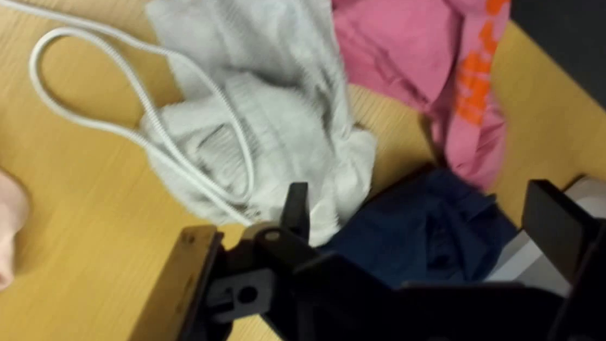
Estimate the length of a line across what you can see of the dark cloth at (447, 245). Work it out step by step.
Actual size ≈ 14.5 cm
Endpoints: (370, 201), (490, 270)
Apparent size = √((490 − 370)² + (270 − 201)²) = 138 px
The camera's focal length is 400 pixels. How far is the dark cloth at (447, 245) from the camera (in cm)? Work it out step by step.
Depth = focal length × actual size / apparent size = 400 × 14.5 / 138 = 42.0 cm
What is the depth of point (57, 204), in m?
0.354
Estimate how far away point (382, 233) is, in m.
0.390
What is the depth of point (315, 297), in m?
0.089
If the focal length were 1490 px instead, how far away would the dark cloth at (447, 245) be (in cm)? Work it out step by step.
Depth = focal length × actual size / apparent size = 1490 × 14.5 / 138 = 156.6 cm
